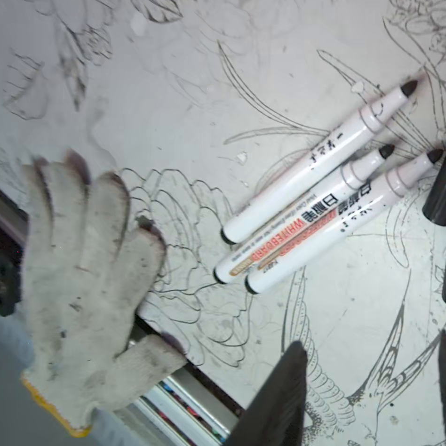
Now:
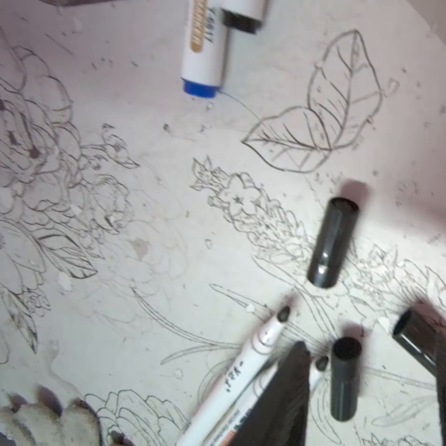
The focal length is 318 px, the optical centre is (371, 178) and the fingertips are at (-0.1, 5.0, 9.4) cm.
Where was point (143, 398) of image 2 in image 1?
[190, 182]
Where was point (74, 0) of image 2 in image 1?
out of view
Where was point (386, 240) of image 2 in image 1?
out of view
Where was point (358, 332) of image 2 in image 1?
out of view
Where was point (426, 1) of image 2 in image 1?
out of view
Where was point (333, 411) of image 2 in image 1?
[427, 209]
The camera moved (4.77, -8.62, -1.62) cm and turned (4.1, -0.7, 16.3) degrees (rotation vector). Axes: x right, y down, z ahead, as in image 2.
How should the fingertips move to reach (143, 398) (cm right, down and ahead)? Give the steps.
In image 1: (190, 182)
Lens distortion: small, but non-square pixels can throw off triangulation
Depth by eye ~ 20.1 cm
Right of the camera ~ -14.4 cm
Down from the camera ~ 13.1 cm
From the fingertips = (right, down, depth) - fingertips = (-14.4, 13.1, 20.1) - (-0.1, 5.0, 9.4) = (-14.3, 8.1, 10.7) cm
Would the fingertips close on that exact spot? no
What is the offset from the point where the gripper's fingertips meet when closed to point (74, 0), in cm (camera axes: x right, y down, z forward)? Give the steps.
In image 1: out of view, so can't triangulate
Depth by eye ~ 14.2 cm
Right of the camera ~ -13.3 cm
Down from the camera ~ -7.4 cm
From the fingertips = (right, down, depth) - fingertips = (-13.3, -7.4, 14.2) - (-0.1, 5.0, 9.4) = (-13.2, -12.4, 4.8) cm
Would the fingertips close on that exact spot? no
